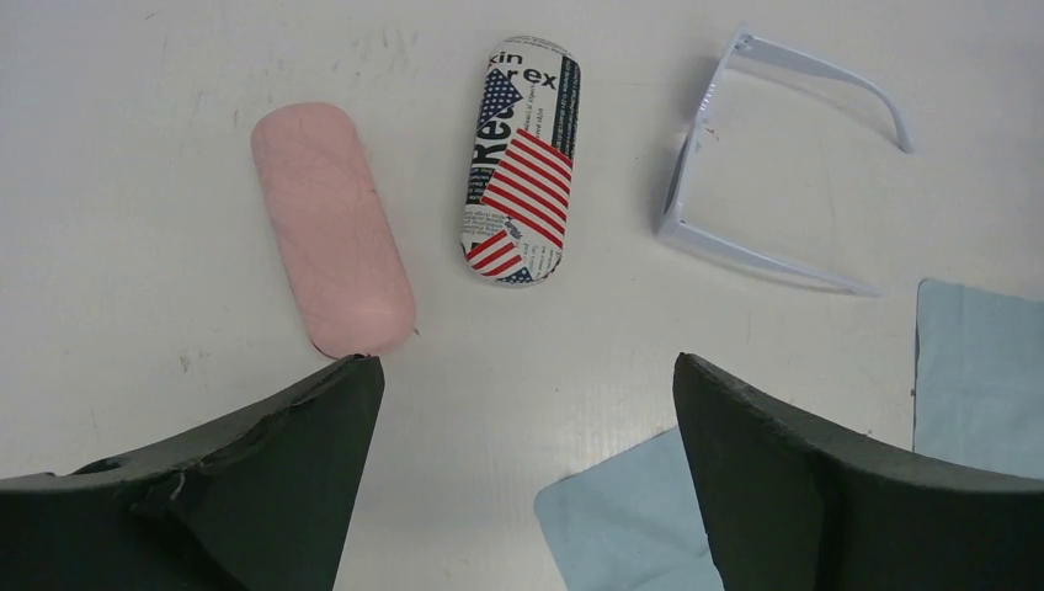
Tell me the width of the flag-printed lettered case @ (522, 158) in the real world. About 6.1 centimetres
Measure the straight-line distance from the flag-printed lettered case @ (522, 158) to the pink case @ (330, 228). About 11.8 centimetres
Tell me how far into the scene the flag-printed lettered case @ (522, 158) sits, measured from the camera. About 31.5 centimetres
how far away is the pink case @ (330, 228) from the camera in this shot About 30.6 centimetres
